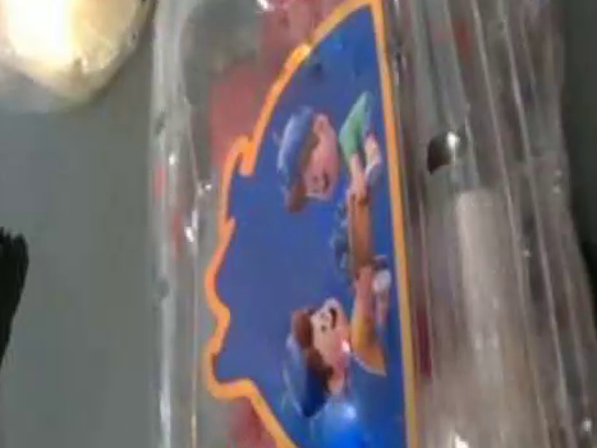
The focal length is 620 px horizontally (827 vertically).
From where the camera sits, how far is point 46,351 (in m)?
0.263

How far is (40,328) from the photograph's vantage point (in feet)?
0.887

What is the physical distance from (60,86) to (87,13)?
0.118ft

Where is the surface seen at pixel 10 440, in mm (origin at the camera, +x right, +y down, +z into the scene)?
(-132, 75, 271)

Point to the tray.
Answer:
(331, 333)

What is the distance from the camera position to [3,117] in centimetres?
34.8

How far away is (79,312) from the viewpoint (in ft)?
0.819

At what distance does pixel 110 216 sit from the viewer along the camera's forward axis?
0.804 feet

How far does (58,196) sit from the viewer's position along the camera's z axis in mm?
280

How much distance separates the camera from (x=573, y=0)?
0.136 metres

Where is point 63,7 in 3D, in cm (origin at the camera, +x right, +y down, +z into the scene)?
(-9.0, -6.2, 23.4)

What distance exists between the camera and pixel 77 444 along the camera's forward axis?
23.4 centimetres
